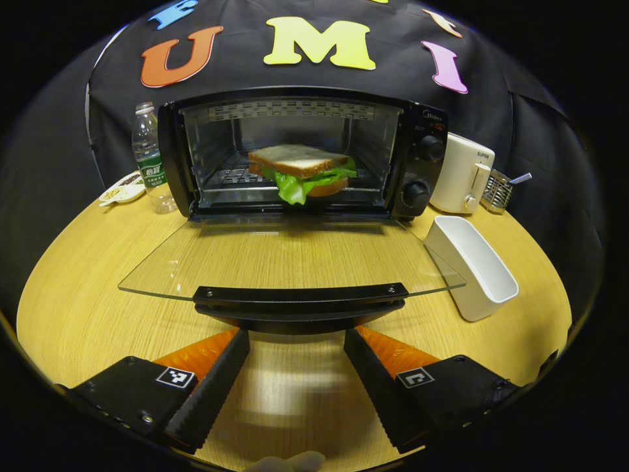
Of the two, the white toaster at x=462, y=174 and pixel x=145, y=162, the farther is the white toaster at x=462, y=174.
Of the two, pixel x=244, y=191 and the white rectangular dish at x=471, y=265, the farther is pixel x=244, y=191.
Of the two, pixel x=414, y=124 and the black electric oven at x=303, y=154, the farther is the black electric oven at x=303, y=154.
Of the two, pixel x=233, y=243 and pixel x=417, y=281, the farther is pixel x=233, y=243.
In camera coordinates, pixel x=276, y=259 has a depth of 218 millimeters.
